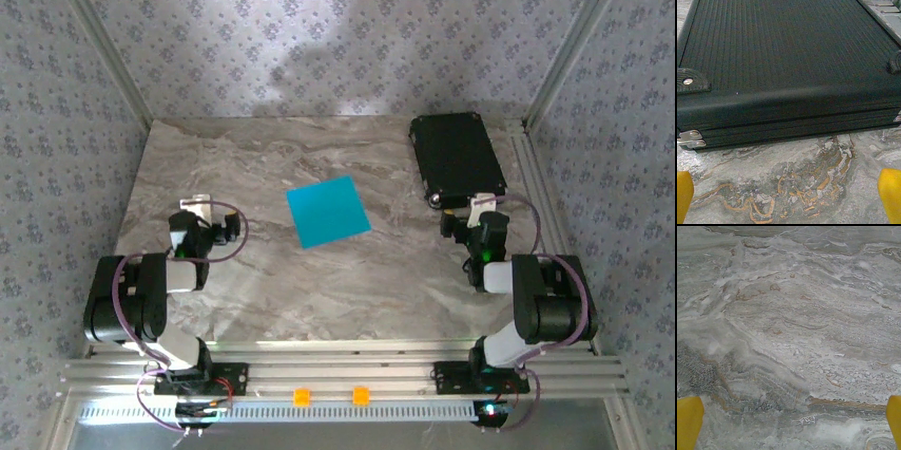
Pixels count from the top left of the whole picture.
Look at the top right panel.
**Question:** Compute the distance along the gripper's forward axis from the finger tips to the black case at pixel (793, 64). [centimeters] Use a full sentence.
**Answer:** Measured along the approach axis, the fingertips are short of the black case at pixel (793, 64) by 7.7 cm.

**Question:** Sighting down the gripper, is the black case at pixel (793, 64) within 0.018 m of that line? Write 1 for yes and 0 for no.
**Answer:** 0

